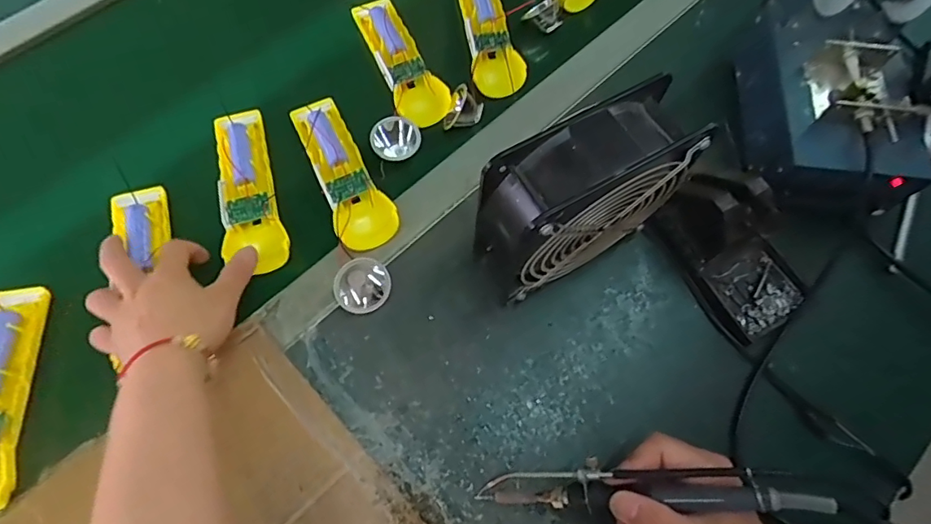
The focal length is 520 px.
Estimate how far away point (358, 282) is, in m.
0.412
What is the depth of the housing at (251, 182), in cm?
46.5
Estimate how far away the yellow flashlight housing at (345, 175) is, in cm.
46.9
